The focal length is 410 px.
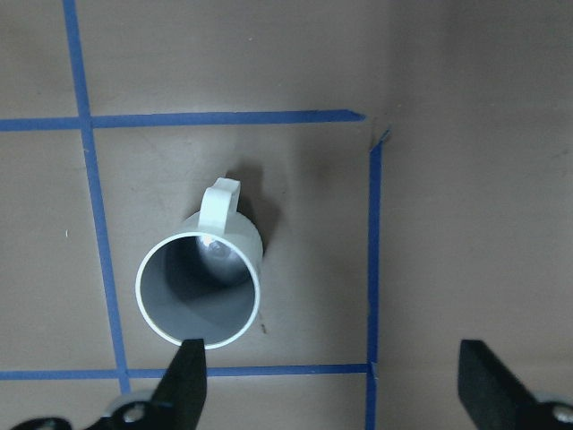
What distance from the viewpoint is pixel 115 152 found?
0.33 metres

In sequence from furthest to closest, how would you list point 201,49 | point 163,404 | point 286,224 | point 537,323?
point 537,323 > point 286,224 > point 201,49 > point 163,404

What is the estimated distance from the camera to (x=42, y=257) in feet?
1.14

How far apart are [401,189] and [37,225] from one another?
0.987ft

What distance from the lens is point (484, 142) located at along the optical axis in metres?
0.33

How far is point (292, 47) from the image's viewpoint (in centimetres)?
31.0

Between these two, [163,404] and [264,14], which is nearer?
[163,404]

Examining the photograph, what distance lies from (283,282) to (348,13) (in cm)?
21.9

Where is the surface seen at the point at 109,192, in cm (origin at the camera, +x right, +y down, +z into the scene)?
(-14.6, -1.8, 33.4)

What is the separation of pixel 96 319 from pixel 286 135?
0.755 ft

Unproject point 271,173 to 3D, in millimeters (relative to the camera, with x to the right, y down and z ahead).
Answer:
(-15, -33, 334)

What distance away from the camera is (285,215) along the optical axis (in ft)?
1.13

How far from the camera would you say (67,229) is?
1.120ft

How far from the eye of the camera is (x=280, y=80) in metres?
0.32

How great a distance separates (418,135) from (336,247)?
0.370ft

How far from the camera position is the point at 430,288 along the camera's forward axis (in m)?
0.36

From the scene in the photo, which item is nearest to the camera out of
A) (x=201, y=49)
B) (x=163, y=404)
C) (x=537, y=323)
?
(x=163, y=404)

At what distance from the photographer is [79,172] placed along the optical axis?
0.33 m

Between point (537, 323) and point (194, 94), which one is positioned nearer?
point (194, 94)

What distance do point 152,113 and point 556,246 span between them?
1.161 ft

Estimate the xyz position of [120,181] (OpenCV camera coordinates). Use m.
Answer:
(-0.136, -0.026, 0.332)

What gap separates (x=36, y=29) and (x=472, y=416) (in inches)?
14.13

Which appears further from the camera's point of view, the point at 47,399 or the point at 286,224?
the point at 47,399
